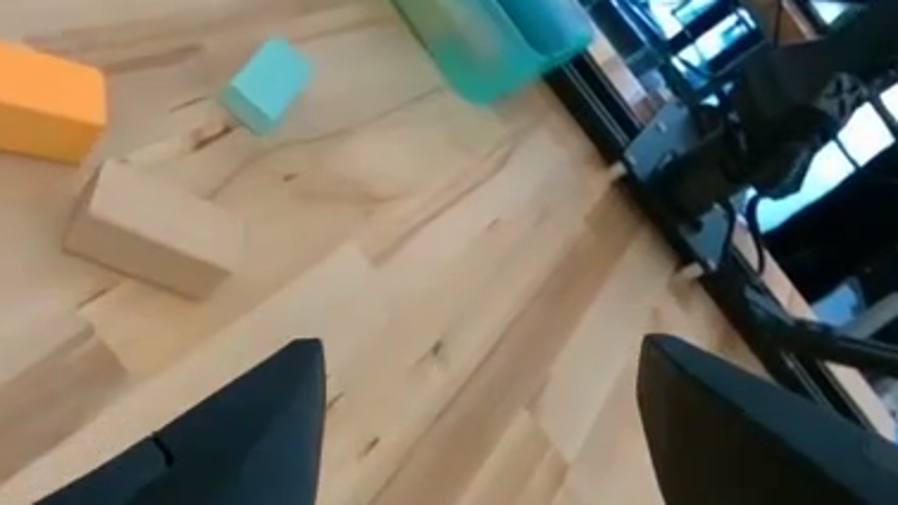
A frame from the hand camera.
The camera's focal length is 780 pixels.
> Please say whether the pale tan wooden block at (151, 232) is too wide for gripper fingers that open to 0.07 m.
no
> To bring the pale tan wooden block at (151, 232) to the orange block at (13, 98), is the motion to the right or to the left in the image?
left
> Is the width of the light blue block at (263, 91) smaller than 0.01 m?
no
